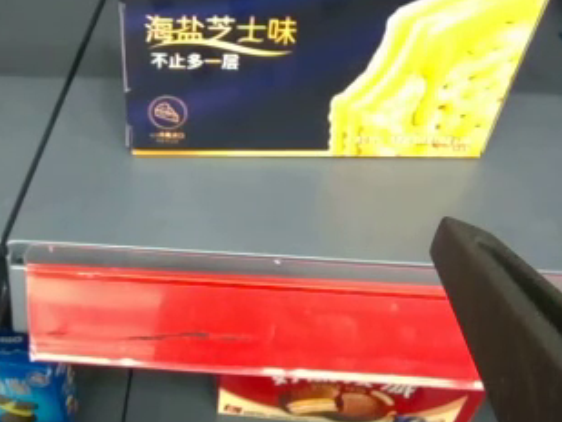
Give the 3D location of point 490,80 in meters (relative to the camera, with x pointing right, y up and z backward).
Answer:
(0.081, 0.051, -0.261)

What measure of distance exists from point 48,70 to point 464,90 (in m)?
0.21

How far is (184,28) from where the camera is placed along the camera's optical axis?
0.23 metres

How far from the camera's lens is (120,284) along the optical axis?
0.705ft

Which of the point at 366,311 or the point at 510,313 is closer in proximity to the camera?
the point at 510,313

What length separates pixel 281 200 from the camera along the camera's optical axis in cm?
25.0

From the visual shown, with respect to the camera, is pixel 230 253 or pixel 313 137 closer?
pixel 230 253

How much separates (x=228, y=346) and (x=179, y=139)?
0.09 m

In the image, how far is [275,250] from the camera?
0.23 meters

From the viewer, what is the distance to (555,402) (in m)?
0.09

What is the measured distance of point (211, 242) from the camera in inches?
8.92

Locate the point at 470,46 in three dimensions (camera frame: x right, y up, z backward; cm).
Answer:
(7.0, 6.3, -25.1)

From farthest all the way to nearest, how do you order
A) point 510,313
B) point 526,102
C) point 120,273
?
point 526,102, point 120,273, point 510,313

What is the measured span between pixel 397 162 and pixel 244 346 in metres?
0.11

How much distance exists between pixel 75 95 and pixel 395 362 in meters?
0.20

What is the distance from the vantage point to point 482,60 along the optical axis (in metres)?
0.26

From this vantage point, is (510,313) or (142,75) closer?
(510,313)

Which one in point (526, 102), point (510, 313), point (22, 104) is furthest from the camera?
point (526, 102)

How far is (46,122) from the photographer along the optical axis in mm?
279

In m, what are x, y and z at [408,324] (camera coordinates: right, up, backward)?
(0.045, -0.042, -0.228)

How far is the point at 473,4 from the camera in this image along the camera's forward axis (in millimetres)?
241

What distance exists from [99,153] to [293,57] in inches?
3.74

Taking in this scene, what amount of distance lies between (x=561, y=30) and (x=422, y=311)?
25.4 cm
